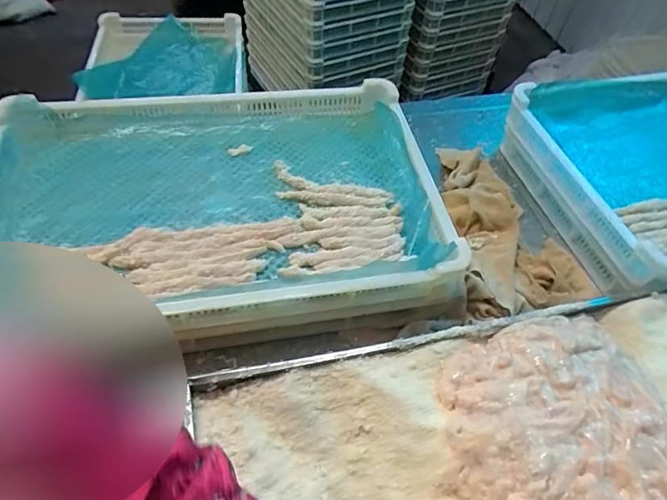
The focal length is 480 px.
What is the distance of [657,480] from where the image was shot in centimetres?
42.4

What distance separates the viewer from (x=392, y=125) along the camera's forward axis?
756 millimetres

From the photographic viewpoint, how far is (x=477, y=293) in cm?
63.8

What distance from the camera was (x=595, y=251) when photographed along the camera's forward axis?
70.2cm

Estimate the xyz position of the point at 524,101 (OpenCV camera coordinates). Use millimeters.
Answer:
(304, -236, 761)

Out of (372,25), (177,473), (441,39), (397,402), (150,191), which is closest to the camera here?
(177,473)

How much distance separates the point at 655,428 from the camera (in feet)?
1.49

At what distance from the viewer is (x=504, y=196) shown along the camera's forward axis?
29.54 inches

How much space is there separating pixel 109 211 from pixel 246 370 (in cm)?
31.3

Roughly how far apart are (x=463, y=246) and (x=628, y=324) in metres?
0.23

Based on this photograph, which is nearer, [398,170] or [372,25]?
[398,170]

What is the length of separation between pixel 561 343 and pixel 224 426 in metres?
0.38

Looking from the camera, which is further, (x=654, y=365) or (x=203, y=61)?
(x=203, y=61)

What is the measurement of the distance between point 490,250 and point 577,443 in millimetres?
313

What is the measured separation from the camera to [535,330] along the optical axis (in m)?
0.54

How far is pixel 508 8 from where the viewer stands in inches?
70.38

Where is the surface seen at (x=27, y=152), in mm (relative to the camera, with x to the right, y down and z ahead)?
(-444, -141, 702)

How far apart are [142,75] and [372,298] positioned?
3.589ft

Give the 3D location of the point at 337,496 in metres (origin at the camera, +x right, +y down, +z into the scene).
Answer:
(0.004, 0.251, 0.477)

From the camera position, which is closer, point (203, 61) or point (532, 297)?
point (532, 297)

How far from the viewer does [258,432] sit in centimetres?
48.8

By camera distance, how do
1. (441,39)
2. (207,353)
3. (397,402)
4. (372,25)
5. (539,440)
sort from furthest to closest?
(441,39) → (372,25) → (207,353) → (397,402) → (539,440)

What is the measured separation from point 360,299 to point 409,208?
0.545ft
